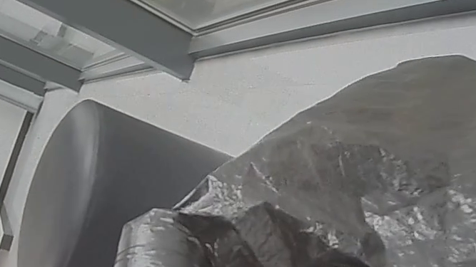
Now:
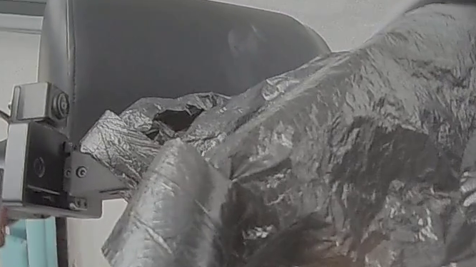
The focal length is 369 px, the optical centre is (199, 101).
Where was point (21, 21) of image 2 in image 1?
[1, 87]
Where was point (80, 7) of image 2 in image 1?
[108, 137]
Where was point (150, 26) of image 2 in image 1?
[166, 170]
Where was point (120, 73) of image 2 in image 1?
[133, 209]
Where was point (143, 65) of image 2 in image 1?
[154, 205]
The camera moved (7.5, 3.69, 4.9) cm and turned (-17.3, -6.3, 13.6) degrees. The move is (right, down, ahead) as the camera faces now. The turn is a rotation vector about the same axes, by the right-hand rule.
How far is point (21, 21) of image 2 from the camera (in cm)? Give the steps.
Match in image 1: (1, 87)
Lens distortion: too large to triangulate
Depth ~ 337.2 cm
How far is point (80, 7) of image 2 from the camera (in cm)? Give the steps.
Match in image 1: (108, 137)
Lens distortion: too large to triangulate
Depth ~ 41.5 cm
